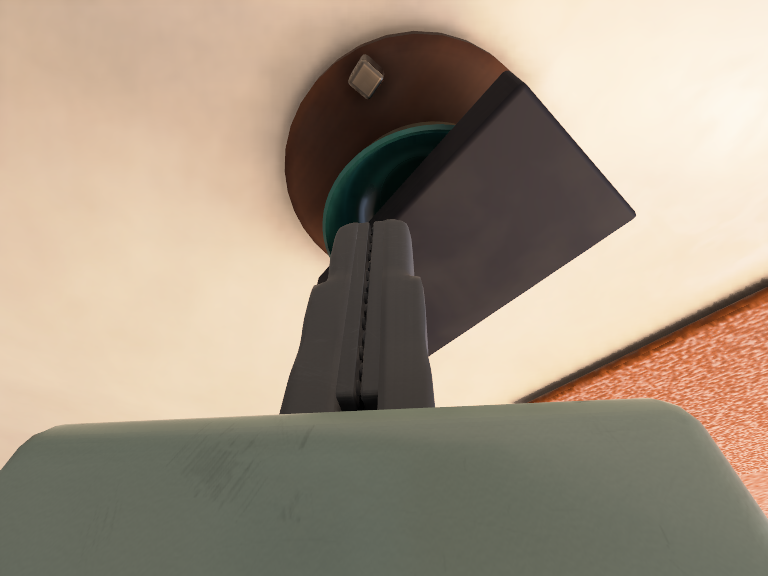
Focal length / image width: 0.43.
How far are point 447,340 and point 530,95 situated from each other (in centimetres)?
11.3

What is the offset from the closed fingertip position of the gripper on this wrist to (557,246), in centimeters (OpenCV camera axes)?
(7.1, 1.5, 0.7)

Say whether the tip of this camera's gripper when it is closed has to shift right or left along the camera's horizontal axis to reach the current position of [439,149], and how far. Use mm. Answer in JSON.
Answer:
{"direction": "right", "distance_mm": 23}

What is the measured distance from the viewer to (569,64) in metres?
0.17

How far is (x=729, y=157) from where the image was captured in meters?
0.19

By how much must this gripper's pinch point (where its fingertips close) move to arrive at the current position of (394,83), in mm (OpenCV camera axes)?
(7, -63, 29)

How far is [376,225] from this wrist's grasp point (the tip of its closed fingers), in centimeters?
2.9

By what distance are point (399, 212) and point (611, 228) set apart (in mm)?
81

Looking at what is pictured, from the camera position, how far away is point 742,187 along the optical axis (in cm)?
20.6

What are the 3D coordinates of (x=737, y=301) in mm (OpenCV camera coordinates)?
(264, 10, 260)

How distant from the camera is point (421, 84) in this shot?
161mm

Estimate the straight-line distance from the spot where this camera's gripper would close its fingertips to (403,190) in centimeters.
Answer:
1.4

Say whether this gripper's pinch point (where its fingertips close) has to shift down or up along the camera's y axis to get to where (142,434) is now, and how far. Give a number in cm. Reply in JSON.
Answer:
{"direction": "down", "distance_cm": 5.0}

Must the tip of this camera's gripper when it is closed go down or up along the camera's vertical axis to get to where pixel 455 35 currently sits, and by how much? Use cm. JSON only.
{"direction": "up", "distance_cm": 8.4}

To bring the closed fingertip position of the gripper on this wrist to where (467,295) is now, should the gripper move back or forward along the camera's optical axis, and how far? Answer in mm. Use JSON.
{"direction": "forward", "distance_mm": 25}

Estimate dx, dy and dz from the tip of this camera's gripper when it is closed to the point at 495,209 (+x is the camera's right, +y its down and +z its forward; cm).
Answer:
(4.3, 0.3, -0.4)

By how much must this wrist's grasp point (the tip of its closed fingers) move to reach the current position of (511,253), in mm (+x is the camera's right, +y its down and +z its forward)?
(54, 18, 9)

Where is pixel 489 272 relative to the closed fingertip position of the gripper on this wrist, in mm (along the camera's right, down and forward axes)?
(47, 25, 16)

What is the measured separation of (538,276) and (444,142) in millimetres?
69

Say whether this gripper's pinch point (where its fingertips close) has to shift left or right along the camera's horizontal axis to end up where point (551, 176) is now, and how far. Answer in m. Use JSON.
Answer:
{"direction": "right", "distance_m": 0.060}
